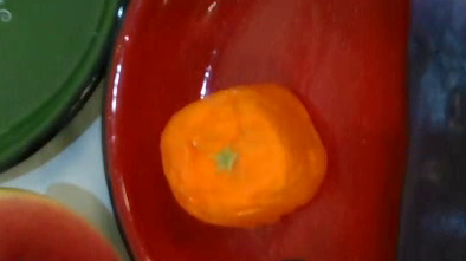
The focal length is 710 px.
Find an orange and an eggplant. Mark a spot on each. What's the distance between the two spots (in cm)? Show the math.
Orange: at (243, 155), depth: about 27.9 cm
Eggplant: at (440, 167), depth: about 27.3 cm
Difference in the image plane: about 7.6 cm
Depth difference = 27.9 - 27.3 = 0.6 cm
Distance = sqrt(difference in the image plane^2 + depth difference^2) = sqrt(7.6^2 + 0.6^2) = 7.6 cm
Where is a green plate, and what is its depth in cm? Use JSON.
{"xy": [24, 50], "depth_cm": 35.2}
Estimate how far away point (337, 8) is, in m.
0.32
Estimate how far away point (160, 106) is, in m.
0.32
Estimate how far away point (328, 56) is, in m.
0.32
